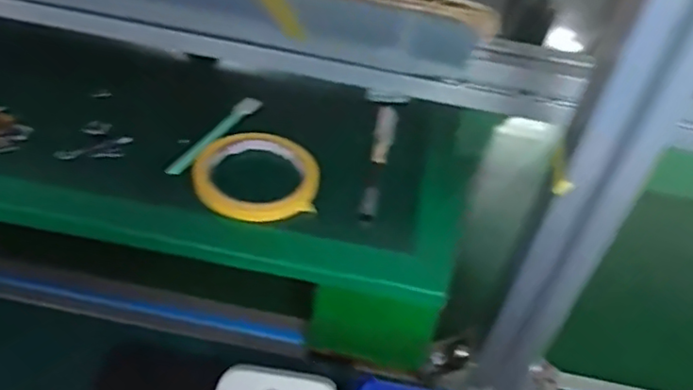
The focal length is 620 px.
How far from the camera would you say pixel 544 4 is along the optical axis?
60.6cm

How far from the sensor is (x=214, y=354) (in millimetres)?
505

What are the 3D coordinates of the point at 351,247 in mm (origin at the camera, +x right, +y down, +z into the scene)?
(3, 39, 455)

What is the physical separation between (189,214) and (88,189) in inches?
3.22

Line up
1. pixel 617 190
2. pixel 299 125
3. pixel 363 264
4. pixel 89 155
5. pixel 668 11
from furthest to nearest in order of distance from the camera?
pixel 299 125, pixel 89 155, pixel 363 264, pixel 617 190, pixel 668 11

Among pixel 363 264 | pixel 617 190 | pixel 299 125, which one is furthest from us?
pixel 299 125

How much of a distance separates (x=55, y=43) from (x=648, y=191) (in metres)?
0.671

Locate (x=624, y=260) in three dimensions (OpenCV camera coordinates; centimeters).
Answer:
(34.7, 8.2, 77.4)

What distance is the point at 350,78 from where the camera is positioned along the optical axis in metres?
0.499

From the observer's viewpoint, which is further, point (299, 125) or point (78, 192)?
point (299, 125)

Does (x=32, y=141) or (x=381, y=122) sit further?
(x=381, y=122)

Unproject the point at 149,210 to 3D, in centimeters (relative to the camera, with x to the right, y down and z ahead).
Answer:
(-14.8, 1.2, 47.0)

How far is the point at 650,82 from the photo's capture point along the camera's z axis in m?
0.297

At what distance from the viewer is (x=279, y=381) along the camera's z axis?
0.405 m

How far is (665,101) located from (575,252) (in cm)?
11.1

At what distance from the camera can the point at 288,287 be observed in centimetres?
53.8

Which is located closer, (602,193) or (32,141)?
(602,193)

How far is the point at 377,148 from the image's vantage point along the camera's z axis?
523mm

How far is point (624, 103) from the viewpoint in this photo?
12.03 inches

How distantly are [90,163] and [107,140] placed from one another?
0.026 m

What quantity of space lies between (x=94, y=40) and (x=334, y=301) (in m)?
0.295

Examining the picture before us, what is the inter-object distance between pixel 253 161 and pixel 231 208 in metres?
0.057

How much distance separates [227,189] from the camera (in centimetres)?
47.5
